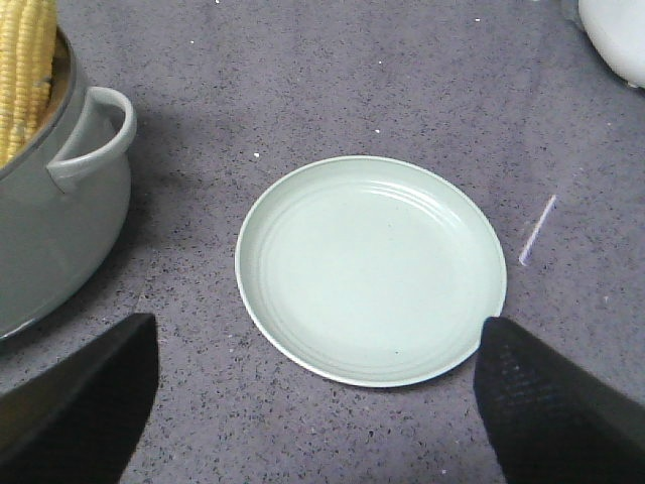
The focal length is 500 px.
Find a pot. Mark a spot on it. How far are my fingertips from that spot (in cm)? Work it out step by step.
Where the fingertips would meet: pixel (327, 352), depth: about 12.0 cm
Pot: pixel (66, 186), depth: about 29.7 cm
Ahead = object depth - fingertip depth = 29.7 - 12.0 = 17.7 cm
Right of the fingertips: about -15.6 cm
Down from the fingertips: about -5.5 cm
Total distance = sqrt(ahead^2 + right^2 + down^2) = sqrt(17.7^2 + (-15.6)^2 + (-5.5)^2) = 24.2 cm
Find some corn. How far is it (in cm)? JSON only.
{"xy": [27, 20], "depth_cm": 29.5}
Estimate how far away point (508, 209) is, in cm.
43.3
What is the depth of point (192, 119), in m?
0.488
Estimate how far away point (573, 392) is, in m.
0.084
